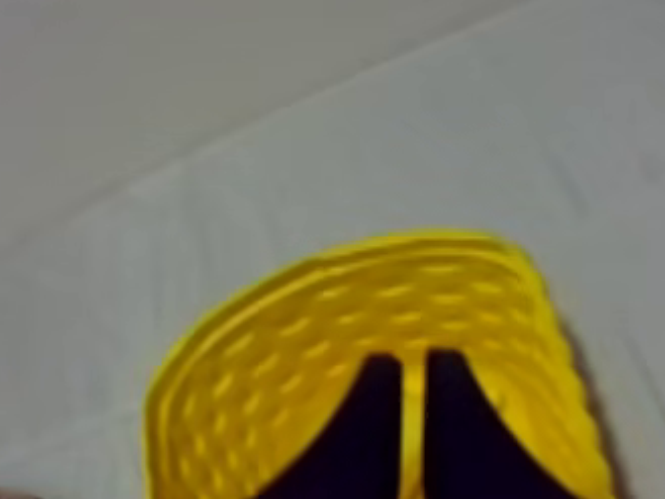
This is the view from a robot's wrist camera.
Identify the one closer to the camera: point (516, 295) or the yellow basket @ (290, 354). point (516, 295)
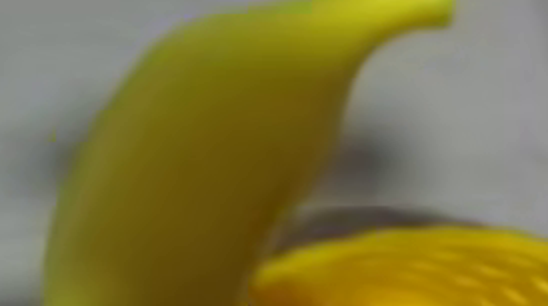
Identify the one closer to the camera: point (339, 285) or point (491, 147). point (339, 285)
